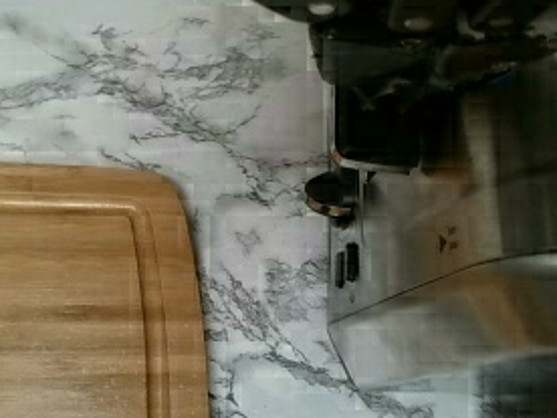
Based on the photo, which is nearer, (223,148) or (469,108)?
(469,108)

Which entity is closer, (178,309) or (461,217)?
(461,217)

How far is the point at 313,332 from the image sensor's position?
30.7 cm

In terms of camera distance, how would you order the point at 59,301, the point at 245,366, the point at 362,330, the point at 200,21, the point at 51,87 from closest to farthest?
the point at 362,330, the point at 59,301, the point at 245,366, the point at 51,87, the point at 200,21

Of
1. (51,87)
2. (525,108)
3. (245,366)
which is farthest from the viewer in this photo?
(51,87)

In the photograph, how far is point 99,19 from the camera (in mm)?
335

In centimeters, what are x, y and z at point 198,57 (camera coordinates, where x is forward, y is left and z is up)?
(33.9, 4.3, 8.2)

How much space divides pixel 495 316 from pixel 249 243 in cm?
16.6

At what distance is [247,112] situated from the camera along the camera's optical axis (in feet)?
1.099

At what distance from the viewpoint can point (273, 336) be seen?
0.992 ft

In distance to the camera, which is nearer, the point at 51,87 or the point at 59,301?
the point at 59,301

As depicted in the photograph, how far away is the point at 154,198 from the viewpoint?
0.294 m

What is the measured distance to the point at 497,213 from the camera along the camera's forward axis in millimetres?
162

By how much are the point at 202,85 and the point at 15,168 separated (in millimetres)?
105

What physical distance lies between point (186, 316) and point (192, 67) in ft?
0.448

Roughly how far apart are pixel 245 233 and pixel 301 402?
87 millimetres

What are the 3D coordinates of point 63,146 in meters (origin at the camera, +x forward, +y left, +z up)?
(0.311, 0.107, 0.031)

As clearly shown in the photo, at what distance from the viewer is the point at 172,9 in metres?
0.344

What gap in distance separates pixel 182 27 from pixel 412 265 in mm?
209

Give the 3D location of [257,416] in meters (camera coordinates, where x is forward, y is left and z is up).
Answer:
(0.289, 0.010, -0.097)

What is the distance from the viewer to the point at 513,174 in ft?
0.527

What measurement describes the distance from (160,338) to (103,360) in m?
0.025

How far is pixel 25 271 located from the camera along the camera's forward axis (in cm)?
27.3
